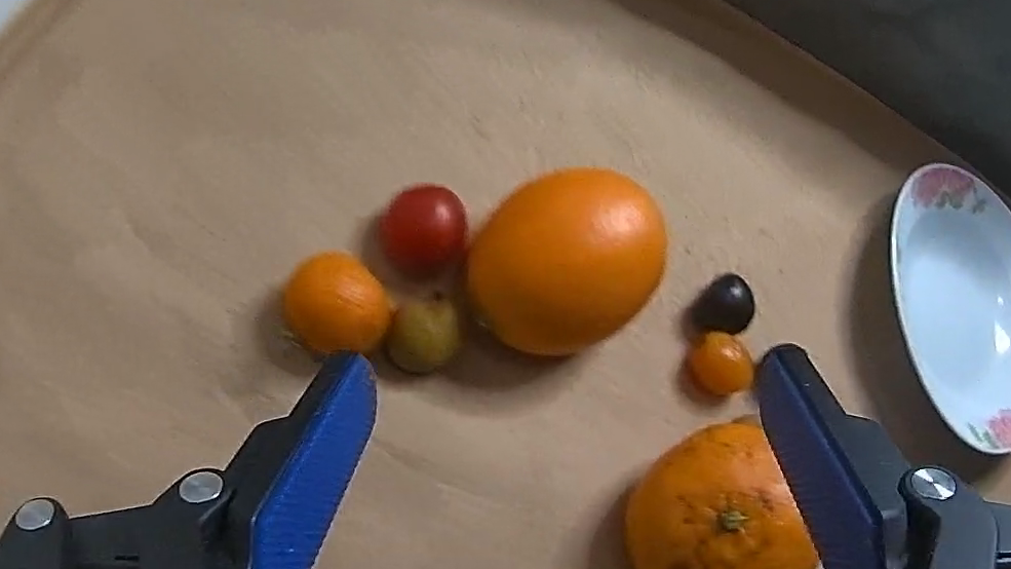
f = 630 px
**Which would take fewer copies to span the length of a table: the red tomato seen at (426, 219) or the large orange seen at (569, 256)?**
The large orange.

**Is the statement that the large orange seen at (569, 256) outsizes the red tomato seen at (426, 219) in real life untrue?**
No.

